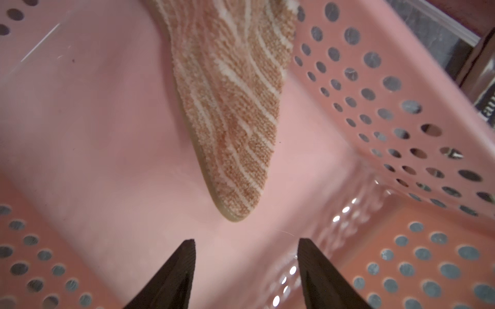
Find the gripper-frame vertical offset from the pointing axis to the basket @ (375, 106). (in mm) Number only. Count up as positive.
+65
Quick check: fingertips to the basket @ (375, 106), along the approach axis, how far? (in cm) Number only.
4.1
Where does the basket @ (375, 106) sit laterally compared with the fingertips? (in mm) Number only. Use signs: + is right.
+76
